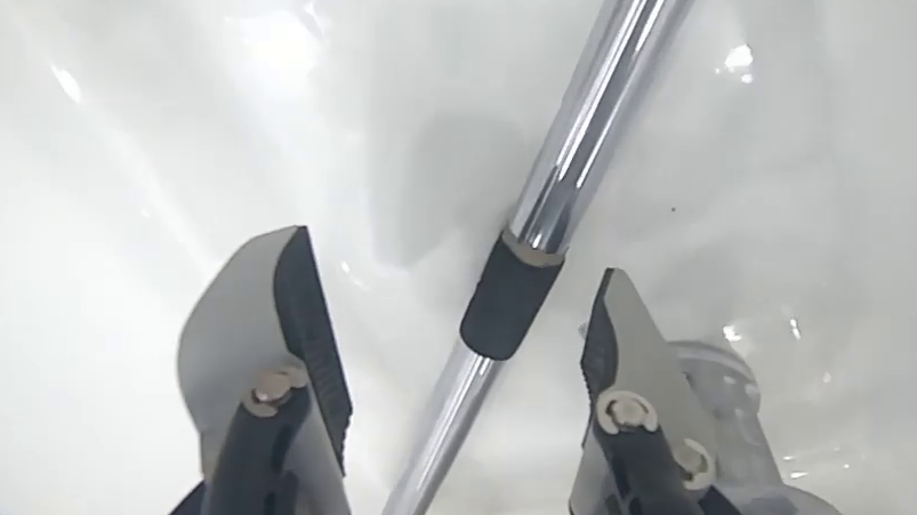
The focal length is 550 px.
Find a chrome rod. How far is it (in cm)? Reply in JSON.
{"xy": [616, 87], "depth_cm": 11.7}
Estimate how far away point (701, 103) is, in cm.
11.9
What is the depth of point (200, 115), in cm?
13.7
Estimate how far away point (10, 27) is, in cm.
13.1
